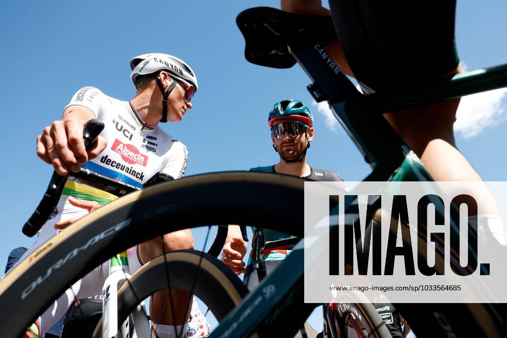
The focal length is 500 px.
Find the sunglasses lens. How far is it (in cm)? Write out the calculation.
Pixel: (288, 127)
Edges: (272, 130), (304, 127)
Size in the image = sqrt((304 - 272)**2 + (130 - 127)**2) = 32 px
Real size ~ 15.4 cm
Depth = focal length * real size / size in the image = 500 * 15.4 / 32 = 240.6 cm
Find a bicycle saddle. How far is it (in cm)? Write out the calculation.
Pixel: (280, 34)
Edges: (244, 36), (334, 30)
Size in the image = sqrt((334 - 244)**2 + (36 - 30)**2) = 90 px
Real size ~ 20.4 cm
Depth = focal length * real size / size in the image = 500 * 20.4 / 90 = 113.3 cm
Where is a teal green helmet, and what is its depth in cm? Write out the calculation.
Pixel: (290, 112)
Edges: (269, 112), (311, 113)
Size in the image = sqrt((311 - 269)**2 + (113 - 112)**2) = 42 px
Real size ~ 20.1 cm
Depth = focal length * real size / size in the image = 500 * 20.1 / 42 = 239.3 cm
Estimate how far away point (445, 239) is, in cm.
94.6
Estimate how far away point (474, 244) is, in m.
0.947
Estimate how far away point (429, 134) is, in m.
1.047
